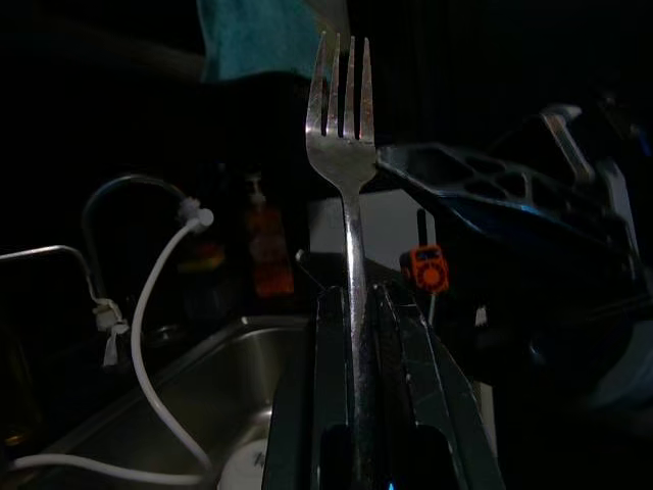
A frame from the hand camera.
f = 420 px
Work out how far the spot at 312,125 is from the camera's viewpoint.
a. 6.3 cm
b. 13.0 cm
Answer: b.
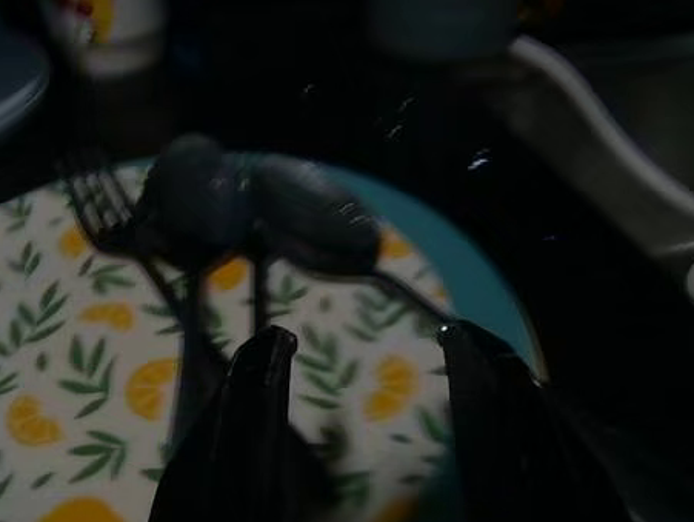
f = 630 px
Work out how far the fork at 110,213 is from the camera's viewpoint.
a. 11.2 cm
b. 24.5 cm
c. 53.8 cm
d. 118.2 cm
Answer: b.
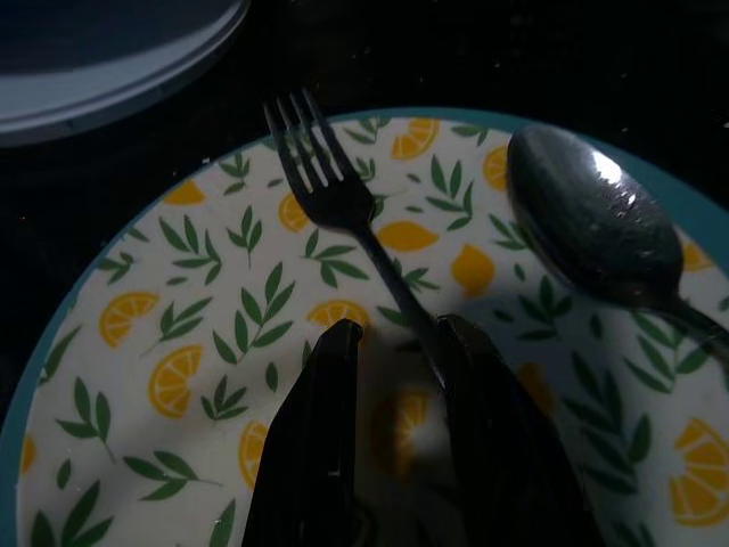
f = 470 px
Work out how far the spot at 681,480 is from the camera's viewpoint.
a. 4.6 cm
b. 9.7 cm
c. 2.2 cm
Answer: b.
